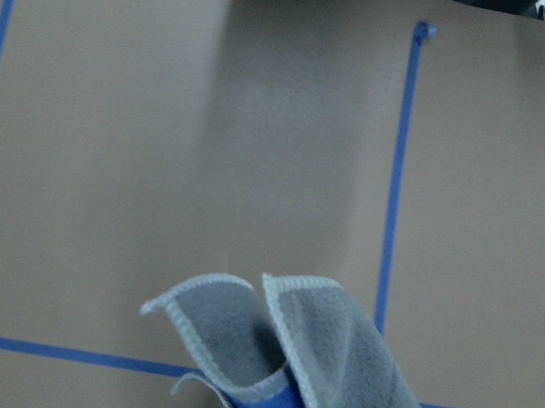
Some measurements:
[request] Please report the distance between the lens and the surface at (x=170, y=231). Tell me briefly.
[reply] The surface at (x=170, y=231) appears at a camera distance of 40.5 cm.
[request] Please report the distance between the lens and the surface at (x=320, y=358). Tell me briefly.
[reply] The surface at (x=320, y=358) appears at a camera distance of 15.7 cm.
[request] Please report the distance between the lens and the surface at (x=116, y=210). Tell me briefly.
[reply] The surface at (x=116, y=210) appears at a camera distance of 40.5 cm.
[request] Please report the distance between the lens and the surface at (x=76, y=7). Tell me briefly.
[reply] The surface at (x=76, y=7) appears at a camera distance of 42.7 cm.
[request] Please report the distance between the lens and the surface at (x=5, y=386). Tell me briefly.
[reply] The surface at (x=5, y=386) appears at a camera distance of 38.3 cm.
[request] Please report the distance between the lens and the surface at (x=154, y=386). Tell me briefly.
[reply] The surface at (x=154, y=386) appears at a camera distance of 38.8 cm.
